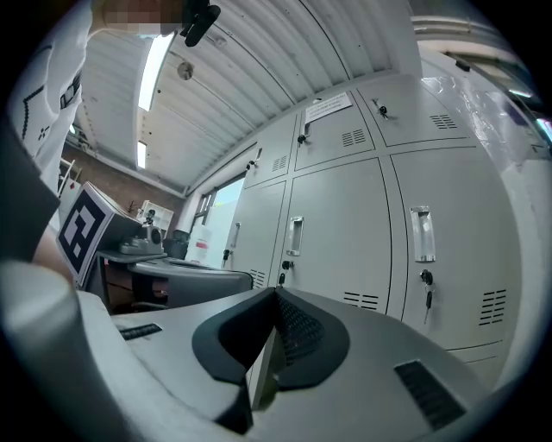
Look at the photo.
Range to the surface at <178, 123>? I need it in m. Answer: about 1.66 metres
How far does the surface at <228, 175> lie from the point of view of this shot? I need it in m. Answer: about 2.62 metres
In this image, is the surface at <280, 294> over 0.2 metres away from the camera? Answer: no
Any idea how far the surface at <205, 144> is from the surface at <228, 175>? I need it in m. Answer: about 0.78 metres
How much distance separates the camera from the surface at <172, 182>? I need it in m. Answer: about 3.63 metres
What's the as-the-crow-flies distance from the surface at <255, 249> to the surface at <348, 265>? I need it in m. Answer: about 0.28 metres
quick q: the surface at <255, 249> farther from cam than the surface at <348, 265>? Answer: yes
